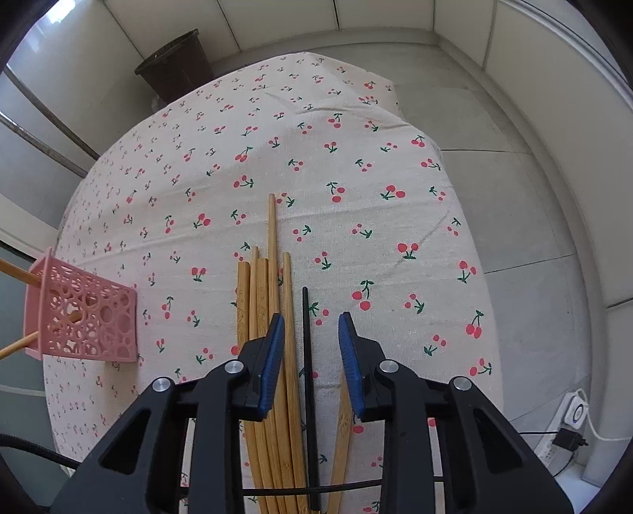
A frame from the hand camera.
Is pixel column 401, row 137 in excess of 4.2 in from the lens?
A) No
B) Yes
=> B)
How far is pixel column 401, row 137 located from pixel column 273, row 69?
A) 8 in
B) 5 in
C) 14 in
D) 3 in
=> A)
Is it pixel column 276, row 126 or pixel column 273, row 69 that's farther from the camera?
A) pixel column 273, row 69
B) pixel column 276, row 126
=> A)
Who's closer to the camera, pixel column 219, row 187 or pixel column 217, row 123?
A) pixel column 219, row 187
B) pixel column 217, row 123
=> A)
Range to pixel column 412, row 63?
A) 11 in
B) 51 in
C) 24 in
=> C)
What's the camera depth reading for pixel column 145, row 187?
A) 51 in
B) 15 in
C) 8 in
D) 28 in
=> C)
